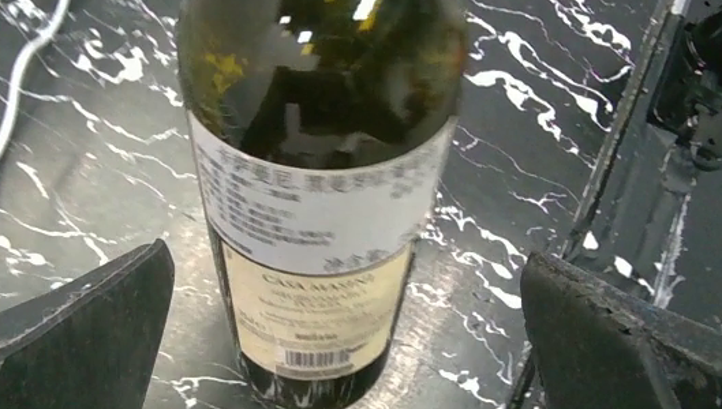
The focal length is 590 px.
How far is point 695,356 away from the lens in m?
0.081

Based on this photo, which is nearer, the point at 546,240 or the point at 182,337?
the point at 182,337

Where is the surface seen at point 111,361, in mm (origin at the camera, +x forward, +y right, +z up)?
(114, -49, -31)

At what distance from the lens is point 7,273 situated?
0.324 metres

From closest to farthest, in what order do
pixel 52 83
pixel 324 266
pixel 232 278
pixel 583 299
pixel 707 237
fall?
pixel 583 299 < pixel 324 266 < pixel 232 278 < pixel 52 83 < pixel 707 237

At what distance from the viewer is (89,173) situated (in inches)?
13.92

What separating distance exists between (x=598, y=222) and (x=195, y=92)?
370 millimetres

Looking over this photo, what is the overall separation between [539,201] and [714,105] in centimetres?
19.3

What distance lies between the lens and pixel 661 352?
3.33 inches

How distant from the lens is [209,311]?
1.132ft

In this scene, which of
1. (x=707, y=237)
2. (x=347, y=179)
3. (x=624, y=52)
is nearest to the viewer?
(x=347, y=179)

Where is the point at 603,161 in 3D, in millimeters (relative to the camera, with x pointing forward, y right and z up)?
(455, 186, 33)

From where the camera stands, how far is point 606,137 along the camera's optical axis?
0.463 m

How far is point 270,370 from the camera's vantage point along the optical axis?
21.9cm

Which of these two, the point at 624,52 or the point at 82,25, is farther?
the point at 624,52

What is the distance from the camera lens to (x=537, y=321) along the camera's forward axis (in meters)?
0.139

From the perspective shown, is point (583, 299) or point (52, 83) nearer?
point (583, 299)

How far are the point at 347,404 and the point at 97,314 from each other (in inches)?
6.31

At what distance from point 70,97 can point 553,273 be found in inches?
13.32

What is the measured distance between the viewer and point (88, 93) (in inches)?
14.58

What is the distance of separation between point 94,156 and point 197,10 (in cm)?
26.3

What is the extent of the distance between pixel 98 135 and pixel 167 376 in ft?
0.504

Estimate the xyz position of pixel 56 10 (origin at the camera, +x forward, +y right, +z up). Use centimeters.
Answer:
(38.4, -20.3, 12.9)
